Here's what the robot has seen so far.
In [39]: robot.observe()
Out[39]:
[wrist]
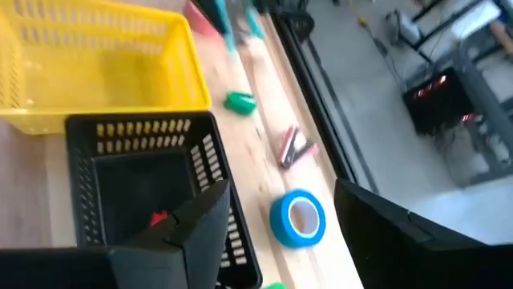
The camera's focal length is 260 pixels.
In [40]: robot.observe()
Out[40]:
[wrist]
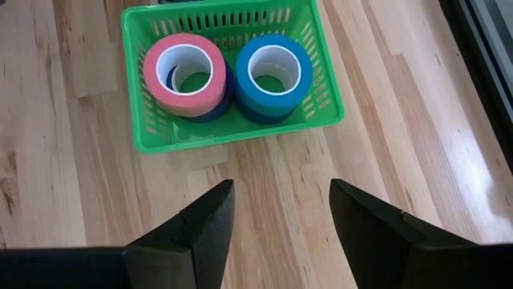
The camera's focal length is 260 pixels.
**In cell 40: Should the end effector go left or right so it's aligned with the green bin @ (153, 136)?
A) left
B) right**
A)

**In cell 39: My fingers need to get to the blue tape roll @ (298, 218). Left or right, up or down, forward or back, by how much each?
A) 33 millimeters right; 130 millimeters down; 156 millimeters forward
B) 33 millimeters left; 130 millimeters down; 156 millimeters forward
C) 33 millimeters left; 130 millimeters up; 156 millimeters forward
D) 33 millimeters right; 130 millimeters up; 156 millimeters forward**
A)

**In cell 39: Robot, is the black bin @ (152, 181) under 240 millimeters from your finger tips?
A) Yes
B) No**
A)

